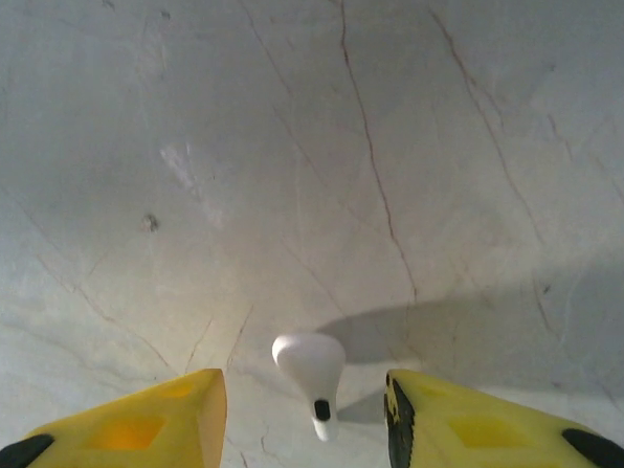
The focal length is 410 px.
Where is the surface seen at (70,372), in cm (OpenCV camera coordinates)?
(-6.9, 4.0, 11.4)

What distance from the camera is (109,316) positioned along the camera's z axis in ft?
0.343

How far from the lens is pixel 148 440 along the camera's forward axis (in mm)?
71

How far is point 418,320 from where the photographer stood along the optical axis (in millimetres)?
92

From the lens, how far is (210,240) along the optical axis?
3.63 inches

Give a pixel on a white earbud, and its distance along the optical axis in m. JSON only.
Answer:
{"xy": [311, 369], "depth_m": 0.099}

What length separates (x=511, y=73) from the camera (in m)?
0.072

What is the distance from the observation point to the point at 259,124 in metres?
0.081

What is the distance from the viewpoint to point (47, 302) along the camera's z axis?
106 mm

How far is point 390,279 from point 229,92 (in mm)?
51

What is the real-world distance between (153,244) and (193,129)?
29mm

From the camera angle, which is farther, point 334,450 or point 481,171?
point 334,450

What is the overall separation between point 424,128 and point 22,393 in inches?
5.33

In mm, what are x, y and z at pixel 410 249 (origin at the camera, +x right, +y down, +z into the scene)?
(21, 3, 86)

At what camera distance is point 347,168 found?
3.23 inches
